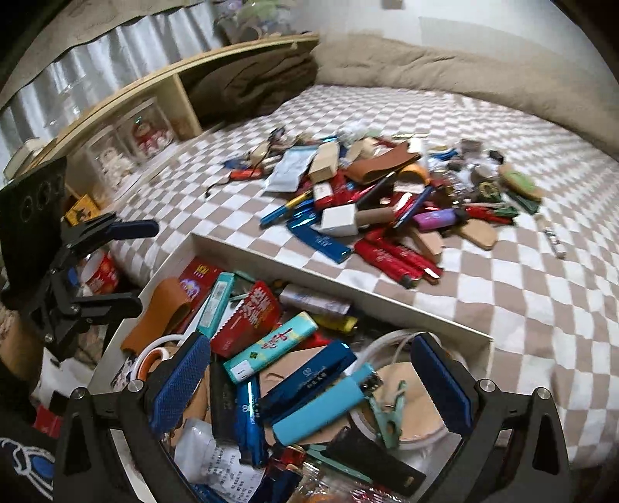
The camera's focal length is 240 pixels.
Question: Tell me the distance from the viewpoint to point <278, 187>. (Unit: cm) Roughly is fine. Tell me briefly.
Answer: Roughly 35cm.

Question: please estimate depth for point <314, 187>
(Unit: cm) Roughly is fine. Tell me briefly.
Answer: 32cm or so.

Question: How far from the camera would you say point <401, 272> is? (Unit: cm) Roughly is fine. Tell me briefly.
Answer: It's roughly 22cm from the lens.

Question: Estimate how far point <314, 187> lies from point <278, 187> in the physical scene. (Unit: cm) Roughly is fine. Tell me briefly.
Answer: About 6cm apart.

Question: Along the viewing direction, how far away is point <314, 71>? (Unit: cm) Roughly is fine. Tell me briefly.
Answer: Around 85cm.

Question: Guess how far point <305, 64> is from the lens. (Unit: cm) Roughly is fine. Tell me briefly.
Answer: Maybe 78cm.

